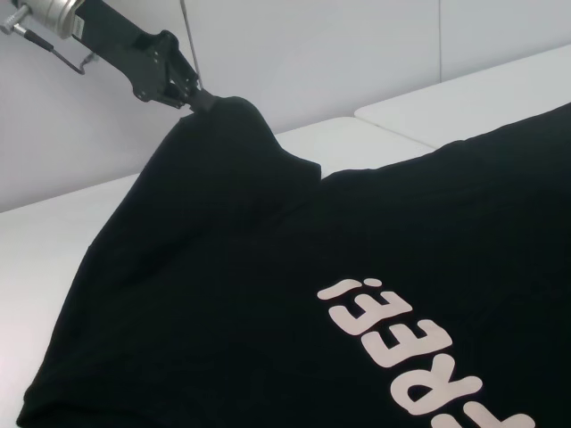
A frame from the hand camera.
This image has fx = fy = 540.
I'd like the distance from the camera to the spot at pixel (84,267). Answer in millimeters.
461 mm
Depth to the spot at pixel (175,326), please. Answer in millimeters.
388 mm
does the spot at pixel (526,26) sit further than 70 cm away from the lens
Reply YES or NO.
YES
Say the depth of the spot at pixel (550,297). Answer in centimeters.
36.3 cm
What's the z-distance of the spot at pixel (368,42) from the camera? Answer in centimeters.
79.6 cm
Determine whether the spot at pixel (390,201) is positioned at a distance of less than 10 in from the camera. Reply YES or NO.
NO
